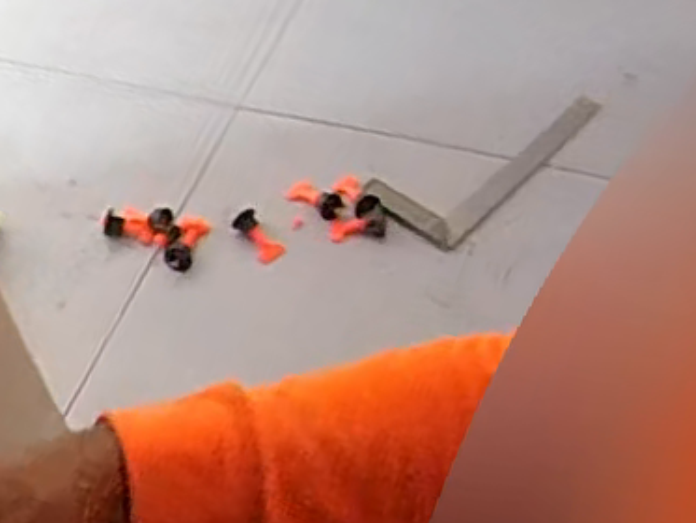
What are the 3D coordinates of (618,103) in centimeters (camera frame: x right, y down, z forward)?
(35.3, -20.6, 139.4)

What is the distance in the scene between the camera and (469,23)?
159.5 centimetres

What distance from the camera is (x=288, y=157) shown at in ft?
4.53

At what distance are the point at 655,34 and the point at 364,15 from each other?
1.414ft

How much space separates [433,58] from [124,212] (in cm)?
57.9

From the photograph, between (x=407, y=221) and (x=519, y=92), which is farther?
(x=519, y=92)

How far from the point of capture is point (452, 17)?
1.60 metres

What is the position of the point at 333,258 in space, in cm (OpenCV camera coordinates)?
(-1.8, -0.3, 123.8)

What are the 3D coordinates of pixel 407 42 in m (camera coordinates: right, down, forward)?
(0.091, -0.336, 1.622)

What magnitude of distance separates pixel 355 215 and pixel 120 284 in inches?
11.36

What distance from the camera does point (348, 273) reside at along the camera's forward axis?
122.7 centimetres

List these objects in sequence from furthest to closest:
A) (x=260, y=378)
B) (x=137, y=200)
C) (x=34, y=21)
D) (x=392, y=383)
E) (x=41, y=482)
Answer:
(x=34, y=21)
(x=137, y=200)
(x=260, y=378)
(x=392, y=383)
(x=41, y=482)

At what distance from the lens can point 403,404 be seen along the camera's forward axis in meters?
0.50

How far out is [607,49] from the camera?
157.2 centimetres

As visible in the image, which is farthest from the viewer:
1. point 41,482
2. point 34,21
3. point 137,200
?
point 34,21

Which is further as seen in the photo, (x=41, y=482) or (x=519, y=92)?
(x=519, y=92)

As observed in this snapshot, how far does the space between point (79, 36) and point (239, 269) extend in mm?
561

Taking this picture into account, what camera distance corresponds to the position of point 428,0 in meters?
1.61

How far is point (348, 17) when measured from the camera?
162.4cm

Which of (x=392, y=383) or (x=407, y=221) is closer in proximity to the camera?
(x=392, y=383)

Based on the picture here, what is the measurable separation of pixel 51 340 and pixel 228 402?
71.4 cm

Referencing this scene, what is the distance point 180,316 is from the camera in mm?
1183

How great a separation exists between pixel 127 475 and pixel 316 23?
1.26 metres
